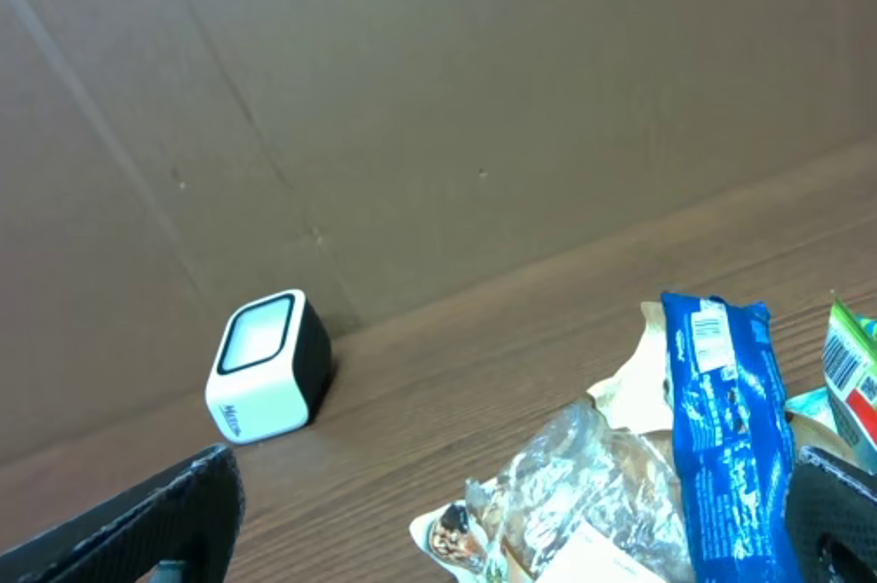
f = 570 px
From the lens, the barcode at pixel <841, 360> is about 27 centimetres away.
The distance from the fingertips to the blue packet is 18 centimetres.
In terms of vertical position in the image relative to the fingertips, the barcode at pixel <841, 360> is further up.
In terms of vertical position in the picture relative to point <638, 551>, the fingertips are further up.
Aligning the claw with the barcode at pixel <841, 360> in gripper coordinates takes 16 centimetres to the right and 8 centimetres down.
